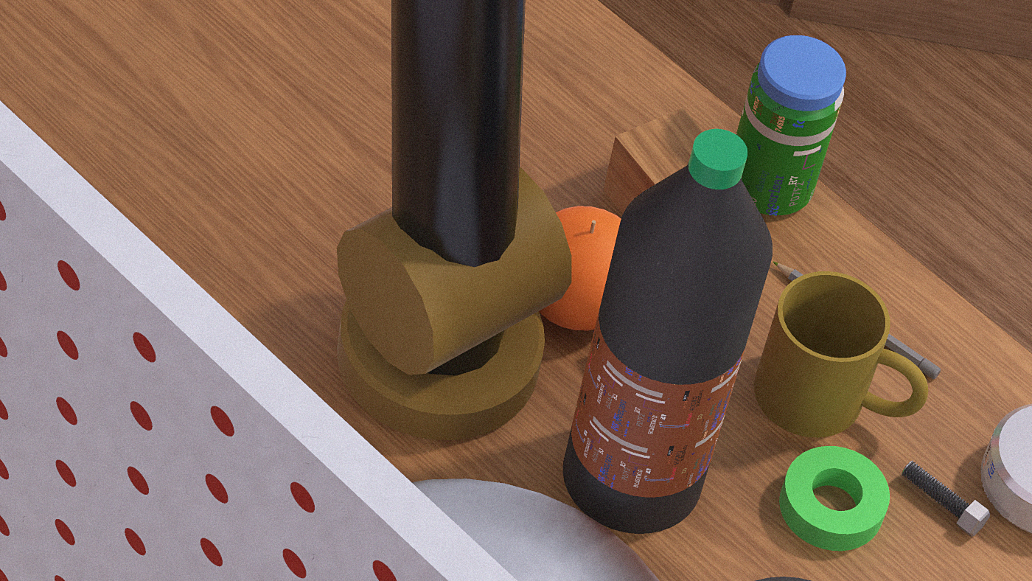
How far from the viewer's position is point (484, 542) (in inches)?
72.35

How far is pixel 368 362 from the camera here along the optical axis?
1878 millimetres

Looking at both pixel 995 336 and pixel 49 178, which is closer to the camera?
pixel 49 178

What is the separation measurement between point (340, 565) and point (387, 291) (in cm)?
63.3

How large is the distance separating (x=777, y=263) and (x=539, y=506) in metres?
0.268

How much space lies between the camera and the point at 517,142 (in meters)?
1.766

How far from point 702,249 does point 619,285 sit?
0.065m

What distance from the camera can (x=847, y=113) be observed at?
3105 millimetres

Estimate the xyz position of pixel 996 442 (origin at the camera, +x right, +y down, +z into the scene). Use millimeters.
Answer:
(300, 95, 1902)

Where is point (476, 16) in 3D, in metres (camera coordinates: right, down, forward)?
(-0.022, -0.150, 1.670)

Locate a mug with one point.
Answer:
(823, 382)

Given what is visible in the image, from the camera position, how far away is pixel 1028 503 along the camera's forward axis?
6.168ft

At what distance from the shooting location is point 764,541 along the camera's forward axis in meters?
1.875

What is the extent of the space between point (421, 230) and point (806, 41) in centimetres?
33.1

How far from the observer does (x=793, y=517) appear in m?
1.875

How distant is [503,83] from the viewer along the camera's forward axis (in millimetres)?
1715

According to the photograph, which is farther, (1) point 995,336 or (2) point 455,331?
(1) point 995,336

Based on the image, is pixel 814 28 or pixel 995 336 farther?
pixel 814 28
